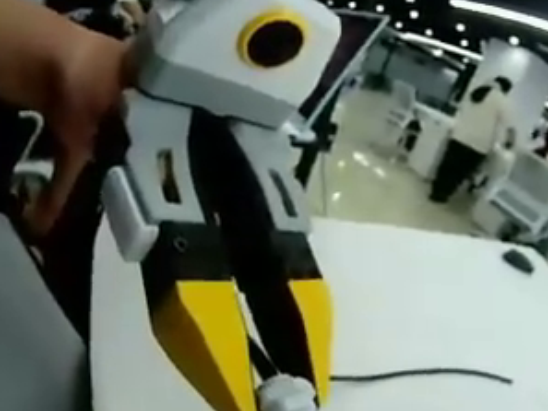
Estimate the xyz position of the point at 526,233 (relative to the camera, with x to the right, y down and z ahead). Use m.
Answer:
(2.020, 0.125, 2.680)

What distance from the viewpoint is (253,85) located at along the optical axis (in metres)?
0.166

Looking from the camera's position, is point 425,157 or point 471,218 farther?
point 425,157

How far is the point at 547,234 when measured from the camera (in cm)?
261.7

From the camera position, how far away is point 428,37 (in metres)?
5.863

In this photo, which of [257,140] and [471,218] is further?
[471,218]

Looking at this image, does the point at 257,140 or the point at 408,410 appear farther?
the point at 408,410

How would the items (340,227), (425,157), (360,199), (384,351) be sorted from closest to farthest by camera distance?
(384,351)
(340,227)
(360,199)
(425,157)

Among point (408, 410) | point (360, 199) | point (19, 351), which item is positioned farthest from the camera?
point (360, 199)

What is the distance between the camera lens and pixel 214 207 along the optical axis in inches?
6.91

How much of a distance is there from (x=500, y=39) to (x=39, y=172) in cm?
638.9

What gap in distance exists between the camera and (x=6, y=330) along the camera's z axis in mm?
239

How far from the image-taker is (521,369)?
487 mm

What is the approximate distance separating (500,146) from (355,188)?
1.448 m

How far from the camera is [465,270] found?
743 mm

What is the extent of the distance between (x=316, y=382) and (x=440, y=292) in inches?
22.56

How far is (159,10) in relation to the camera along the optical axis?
0.139 m

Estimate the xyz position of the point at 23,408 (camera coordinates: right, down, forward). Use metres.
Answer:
(-0.198, 0.138, 0.223)

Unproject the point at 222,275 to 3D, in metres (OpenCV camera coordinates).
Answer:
(-0.017, 0.023, 0.129)

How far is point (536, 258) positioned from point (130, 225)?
3.998 ft

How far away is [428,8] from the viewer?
5.334m

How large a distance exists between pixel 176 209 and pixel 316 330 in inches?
2.71

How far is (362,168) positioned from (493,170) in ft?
4.301
